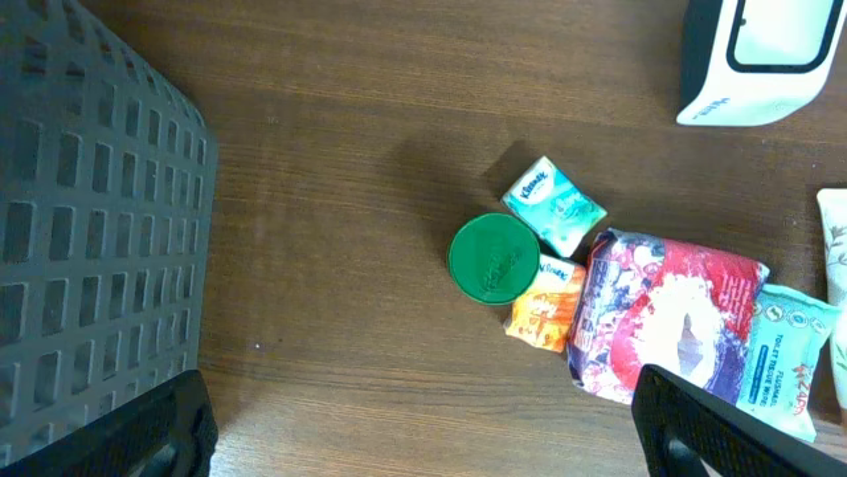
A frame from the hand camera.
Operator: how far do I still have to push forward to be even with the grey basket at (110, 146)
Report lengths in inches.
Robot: 6.7 in
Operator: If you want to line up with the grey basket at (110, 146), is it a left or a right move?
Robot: left
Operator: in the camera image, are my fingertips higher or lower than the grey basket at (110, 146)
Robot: lower
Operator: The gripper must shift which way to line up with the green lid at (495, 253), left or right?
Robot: right
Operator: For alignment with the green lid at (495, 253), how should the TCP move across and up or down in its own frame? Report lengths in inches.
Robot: 2.0 in right / 2.9 in down
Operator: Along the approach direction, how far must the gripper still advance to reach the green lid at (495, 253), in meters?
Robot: 0.204 m
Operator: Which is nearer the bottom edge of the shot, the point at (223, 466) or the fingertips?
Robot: the point at (223, 466)
